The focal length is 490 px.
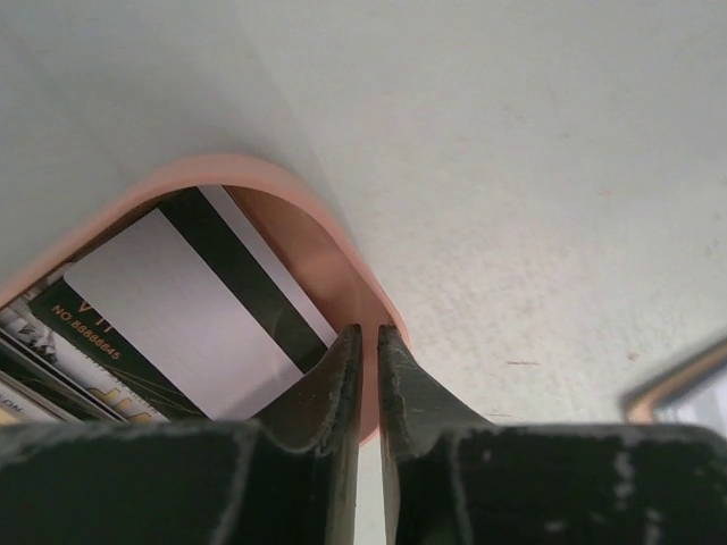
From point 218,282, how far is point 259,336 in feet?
0.082

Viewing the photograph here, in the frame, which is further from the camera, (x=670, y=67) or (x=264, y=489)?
(x=670, y=67)

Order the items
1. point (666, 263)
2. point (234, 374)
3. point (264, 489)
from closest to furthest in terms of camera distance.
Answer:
point (264, 489) < point (234, 374) < point (666, 263)

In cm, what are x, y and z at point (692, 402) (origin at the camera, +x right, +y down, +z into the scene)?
(15.8, 6.2, 22.8)

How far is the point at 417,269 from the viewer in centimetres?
18.4

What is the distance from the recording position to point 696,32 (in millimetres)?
167

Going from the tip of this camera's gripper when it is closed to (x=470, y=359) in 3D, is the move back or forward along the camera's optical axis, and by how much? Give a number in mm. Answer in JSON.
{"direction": "forward", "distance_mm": 57}

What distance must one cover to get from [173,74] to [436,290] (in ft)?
0.379

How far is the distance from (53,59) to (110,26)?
0.018 metres

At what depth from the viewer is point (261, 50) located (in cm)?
14.4

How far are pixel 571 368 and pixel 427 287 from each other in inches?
3.42

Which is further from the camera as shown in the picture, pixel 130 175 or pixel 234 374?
pixel 234 374

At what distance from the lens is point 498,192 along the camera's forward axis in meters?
0.177

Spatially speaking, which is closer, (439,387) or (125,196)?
(439,387)

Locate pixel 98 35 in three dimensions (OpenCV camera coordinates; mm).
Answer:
(-73, -65, 135)

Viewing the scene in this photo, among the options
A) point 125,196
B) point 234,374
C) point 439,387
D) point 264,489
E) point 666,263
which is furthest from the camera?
point 666,263

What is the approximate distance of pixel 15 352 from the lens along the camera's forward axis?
0.519ft

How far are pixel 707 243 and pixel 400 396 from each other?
0.189 meters

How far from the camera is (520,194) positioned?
0.179 meters

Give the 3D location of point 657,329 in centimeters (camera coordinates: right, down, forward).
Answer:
(13.6, 2.7, 22.1)

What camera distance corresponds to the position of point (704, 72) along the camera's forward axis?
173 millimetres

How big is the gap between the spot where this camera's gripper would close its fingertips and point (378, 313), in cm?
3.4

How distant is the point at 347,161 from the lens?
0.532 ft

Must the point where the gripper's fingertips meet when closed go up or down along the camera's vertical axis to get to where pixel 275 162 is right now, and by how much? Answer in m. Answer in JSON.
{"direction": "up", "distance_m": 0.054}

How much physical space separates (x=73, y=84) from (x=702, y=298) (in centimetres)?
25.9

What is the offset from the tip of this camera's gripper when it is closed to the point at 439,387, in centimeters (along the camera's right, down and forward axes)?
(1.3, 0.4, -5.6)

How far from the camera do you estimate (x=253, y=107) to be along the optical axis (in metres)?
0.150
